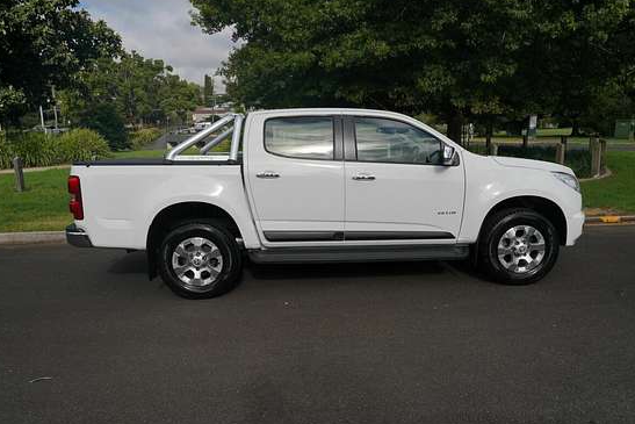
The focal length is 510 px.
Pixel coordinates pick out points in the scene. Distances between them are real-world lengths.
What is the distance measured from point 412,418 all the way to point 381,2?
10.6m

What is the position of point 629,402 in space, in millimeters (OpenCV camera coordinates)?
(1888, 1151, 3085)

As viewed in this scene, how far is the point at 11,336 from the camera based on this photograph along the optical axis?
13.8 ft

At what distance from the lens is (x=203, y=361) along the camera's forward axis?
3.69m

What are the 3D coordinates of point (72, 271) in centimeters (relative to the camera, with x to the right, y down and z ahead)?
(-296, 72, 616)

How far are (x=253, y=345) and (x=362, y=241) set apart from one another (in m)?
1.76

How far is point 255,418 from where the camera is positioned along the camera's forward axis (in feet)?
9.74

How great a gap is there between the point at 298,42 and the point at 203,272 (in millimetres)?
9016

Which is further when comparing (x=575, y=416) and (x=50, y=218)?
(x=50, y=218)

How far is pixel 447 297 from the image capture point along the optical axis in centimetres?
499

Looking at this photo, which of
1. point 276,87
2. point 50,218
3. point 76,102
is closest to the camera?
point 50,218

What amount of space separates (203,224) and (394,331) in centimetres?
214

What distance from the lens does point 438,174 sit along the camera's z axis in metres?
5.19

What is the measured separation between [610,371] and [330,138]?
10.3 ft

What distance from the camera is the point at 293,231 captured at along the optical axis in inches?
203

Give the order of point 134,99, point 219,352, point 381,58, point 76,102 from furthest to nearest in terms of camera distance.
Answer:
point 134,99 > point 76,102 > point 381,58 > point 219,352

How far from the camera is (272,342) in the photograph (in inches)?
158

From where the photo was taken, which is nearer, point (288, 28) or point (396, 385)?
point (396, 385)

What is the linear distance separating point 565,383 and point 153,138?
45.3 metres

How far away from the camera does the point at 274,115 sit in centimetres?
529

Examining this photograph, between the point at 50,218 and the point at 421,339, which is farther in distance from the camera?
the point at 50,218

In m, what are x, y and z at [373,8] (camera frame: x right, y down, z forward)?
(1.27, -4.65, 11.73)

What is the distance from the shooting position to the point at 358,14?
11.6 metres
